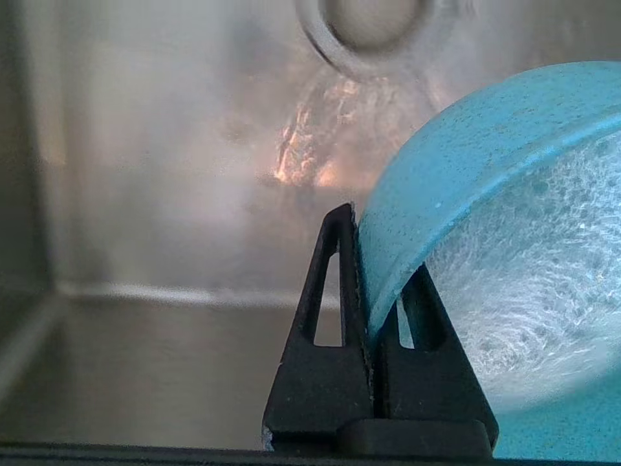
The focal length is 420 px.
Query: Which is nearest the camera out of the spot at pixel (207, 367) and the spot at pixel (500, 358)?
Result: spot at pixel (500, 358)
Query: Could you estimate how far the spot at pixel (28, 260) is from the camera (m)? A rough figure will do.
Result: 0.32
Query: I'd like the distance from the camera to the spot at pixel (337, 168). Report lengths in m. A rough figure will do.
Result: 0.36
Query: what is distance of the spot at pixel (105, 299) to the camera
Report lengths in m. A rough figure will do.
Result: 0.36
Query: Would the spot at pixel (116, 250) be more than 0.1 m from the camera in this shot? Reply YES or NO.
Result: YES
